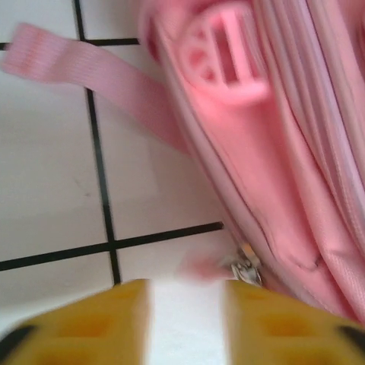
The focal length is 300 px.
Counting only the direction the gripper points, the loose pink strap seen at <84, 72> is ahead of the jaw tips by 8.3 cm.
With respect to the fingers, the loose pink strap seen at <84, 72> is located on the left.
